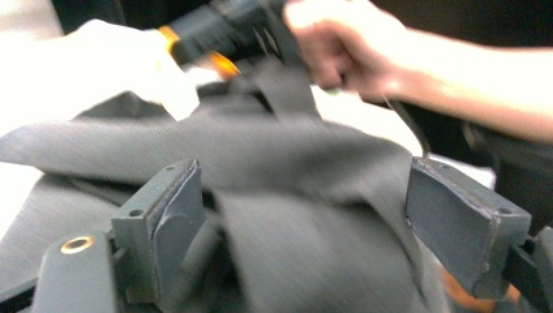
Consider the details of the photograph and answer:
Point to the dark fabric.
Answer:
[261,150]

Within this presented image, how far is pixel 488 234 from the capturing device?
0.06m

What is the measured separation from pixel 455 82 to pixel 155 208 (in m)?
0.25

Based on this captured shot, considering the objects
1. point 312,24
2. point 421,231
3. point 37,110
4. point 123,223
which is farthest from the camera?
point 37,110

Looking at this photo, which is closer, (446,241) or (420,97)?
(446,241)

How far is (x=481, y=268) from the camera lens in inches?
2.57

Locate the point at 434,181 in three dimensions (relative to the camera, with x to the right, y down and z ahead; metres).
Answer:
(0.047, 0.007, 0.083)

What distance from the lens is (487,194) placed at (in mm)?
72

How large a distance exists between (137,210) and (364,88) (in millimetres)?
220

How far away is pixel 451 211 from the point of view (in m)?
0.07

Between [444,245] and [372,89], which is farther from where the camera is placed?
[372,89]

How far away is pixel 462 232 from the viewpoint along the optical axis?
71 millimetres

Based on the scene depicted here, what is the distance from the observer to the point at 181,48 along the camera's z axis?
0.20 meters

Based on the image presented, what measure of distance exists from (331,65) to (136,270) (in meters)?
0.20

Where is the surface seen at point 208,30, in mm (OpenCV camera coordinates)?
(-49, -89, 200)

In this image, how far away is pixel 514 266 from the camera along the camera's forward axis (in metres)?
0.06

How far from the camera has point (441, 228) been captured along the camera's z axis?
0.258ft
